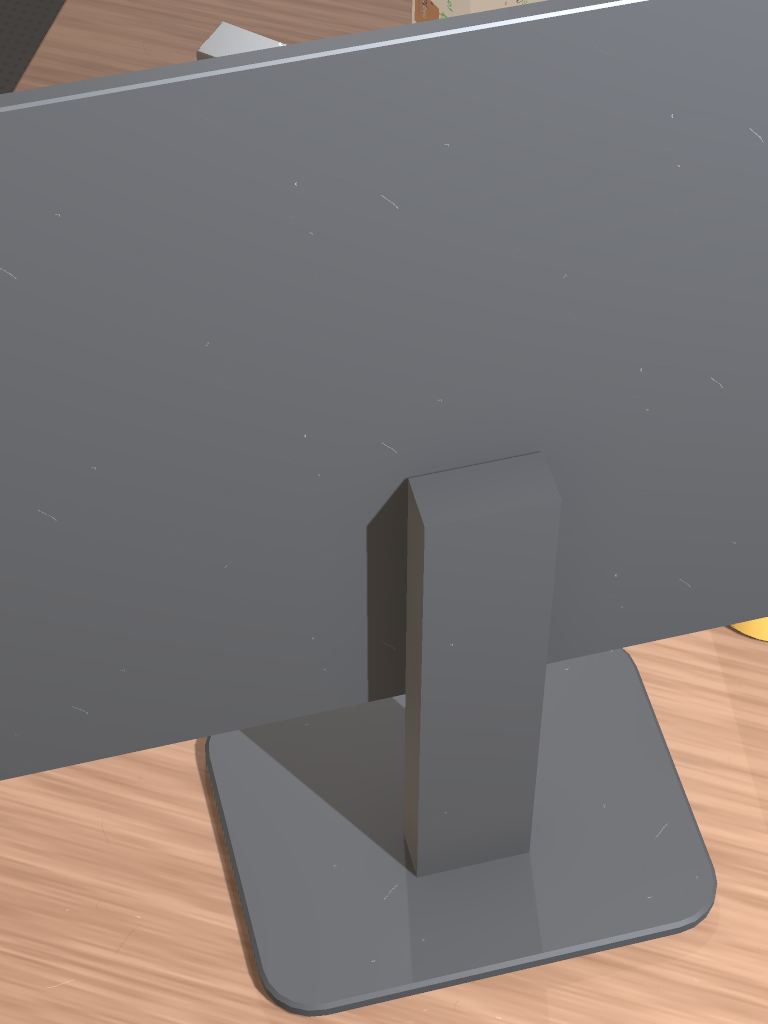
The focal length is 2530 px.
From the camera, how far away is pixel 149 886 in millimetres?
1196

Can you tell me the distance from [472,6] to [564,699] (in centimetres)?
38.9

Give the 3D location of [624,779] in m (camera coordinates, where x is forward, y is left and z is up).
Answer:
(1.221, -0.116, -0.129)

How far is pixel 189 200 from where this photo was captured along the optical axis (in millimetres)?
844

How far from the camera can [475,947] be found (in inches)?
45.89

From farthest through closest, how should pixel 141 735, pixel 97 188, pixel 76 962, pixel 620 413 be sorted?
pixel 76 962 > pixel 141 735 > pixel 620 413 > pixel 97 188

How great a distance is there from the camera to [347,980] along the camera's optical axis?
1155mm

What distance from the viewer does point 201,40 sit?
156.0cm

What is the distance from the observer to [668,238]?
3.020 feet

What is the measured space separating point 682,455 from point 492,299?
0.143 metres

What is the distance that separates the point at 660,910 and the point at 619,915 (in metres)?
0.019

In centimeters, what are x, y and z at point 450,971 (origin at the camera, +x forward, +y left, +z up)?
(115.8, -3.0, -21.0)

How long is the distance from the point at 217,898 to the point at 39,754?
156 millimetres

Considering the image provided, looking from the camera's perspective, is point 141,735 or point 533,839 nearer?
point 141,735

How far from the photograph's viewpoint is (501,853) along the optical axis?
3.906 ft

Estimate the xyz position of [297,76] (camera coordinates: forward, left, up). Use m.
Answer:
(0.813, 0.028, 0.140)

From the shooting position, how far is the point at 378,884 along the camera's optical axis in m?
1.186

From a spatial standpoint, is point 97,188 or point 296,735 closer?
point 97,188

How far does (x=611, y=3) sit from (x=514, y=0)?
0.576 meters

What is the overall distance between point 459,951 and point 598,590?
19.4 cm

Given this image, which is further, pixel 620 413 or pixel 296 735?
pixel 296 735

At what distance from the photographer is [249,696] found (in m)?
1.083

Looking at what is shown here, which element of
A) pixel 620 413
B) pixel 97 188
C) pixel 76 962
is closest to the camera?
pixel 97 188
